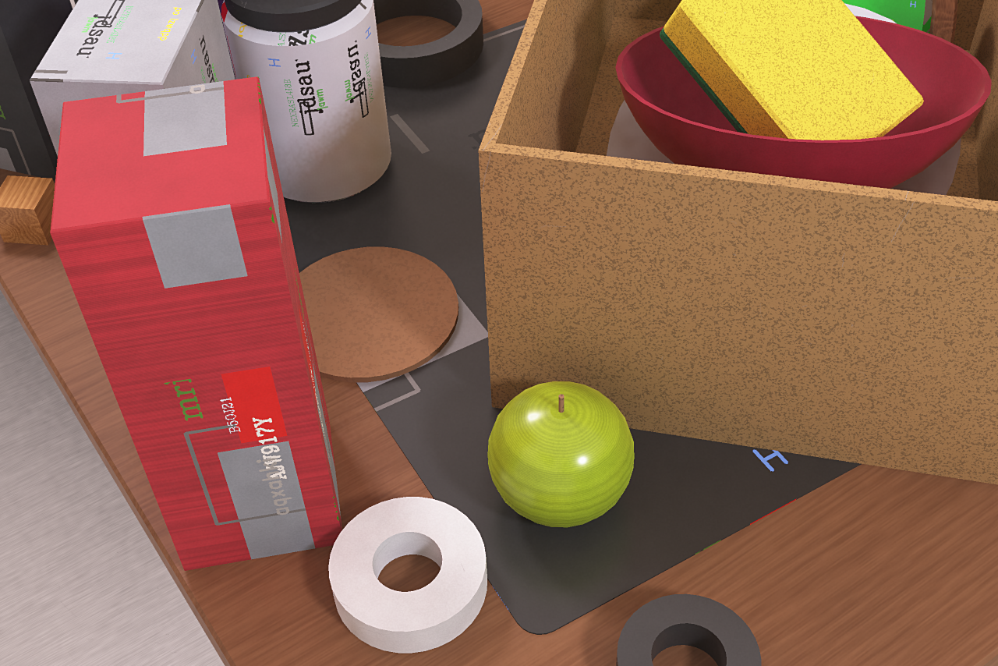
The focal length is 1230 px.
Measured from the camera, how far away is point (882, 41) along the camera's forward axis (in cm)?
70.2

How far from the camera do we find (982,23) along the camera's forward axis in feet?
2.676

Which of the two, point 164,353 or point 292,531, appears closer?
point 164,353

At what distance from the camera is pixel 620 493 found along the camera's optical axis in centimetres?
56.8

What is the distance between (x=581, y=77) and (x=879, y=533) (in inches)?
13.21

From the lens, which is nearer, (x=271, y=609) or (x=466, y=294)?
(x=271, y=609)

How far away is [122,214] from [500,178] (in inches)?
6.61

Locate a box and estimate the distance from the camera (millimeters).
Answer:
[199, 314], 465 millimeters

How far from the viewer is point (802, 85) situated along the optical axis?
23.94 inches

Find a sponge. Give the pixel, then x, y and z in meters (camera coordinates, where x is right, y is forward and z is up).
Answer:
(790, 68), at (0.145, 0.609, 0.131)

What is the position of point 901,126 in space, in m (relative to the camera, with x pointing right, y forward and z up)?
(0.223, 0.680, 0.114)

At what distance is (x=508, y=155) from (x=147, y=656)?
3.685 feet

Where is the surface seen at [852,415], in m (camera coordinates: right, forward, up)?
(0.170, 0.588, -0.039)

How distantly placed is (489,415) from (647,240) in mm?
151

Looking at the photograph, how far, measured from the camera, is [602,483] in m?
0.554

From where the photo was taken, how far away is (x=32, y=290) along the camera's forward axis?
0.717 metres

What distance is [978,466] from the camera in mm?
595

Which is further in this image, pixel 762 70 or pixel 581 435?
pixel 762 70

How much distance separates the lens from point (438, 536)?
56.7cm
